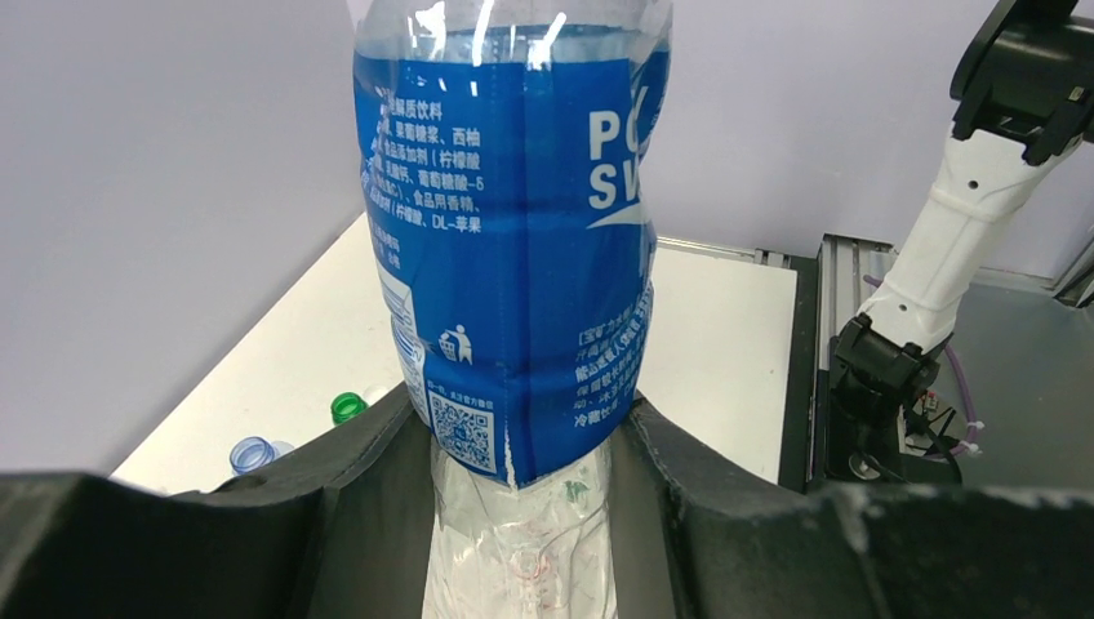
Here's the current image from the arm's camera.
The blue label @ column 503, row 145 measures 1.8 inches across.
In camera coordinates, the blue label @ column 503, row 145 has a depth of 2.9 inches.
